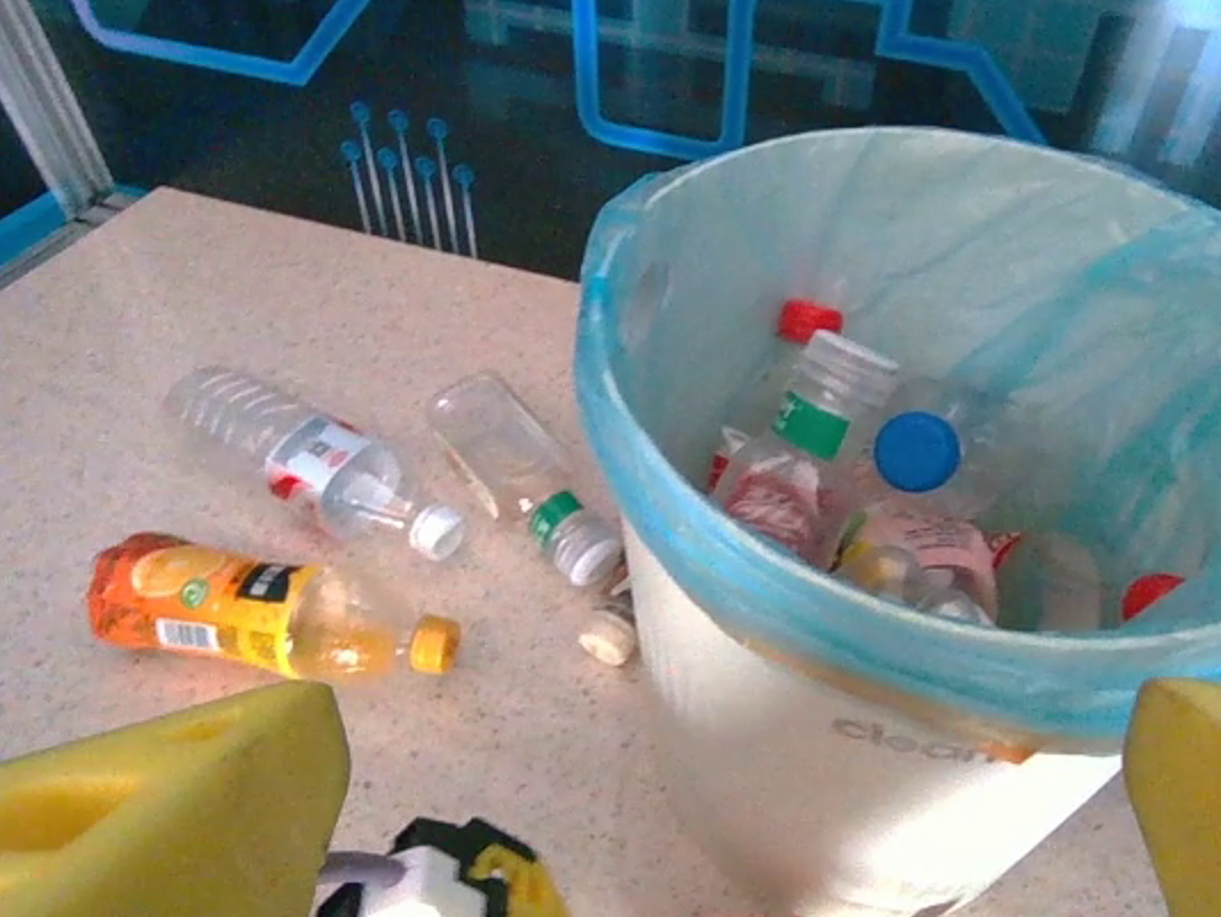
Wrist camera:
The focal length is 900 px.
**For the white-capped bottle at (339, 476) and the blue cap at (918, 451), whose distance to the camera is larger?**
The white-capped bottle, I'd say.

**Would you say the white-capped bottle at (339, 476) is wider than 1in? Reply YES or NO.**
YES.

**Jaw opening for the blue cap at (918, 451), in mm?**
32mm, roughly.

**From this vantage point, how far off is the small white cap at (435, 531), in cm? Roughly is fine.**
Depth: 54cm.

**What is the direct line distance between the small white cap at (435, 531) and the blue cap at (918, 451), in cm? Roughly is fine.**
Best guess: 33cm.

